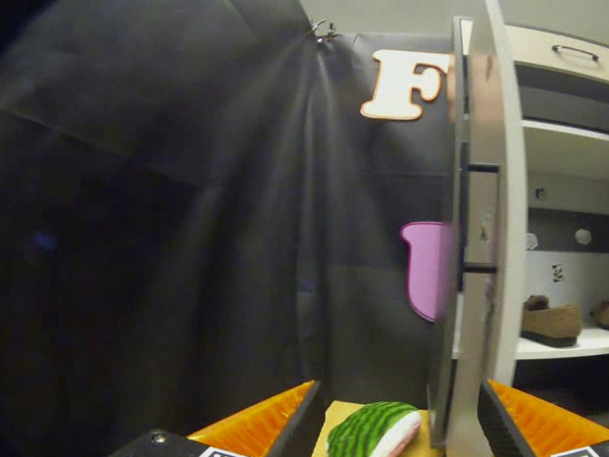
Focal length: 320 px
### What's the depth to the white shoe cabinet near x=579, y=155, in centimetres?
Somewhere near 45.8 centimetres.

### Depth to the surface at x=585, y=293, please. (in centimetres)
Its depth is about 51.8 centimetres.

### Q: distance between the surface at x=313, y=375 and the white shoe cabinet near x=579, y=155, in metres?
Straight line: 0.908 metres.

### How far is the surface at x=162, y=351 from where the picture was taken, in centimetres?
43.0 centimetres or so.

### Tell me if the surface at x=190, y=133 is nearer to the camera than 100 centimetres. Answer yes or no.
Yes.

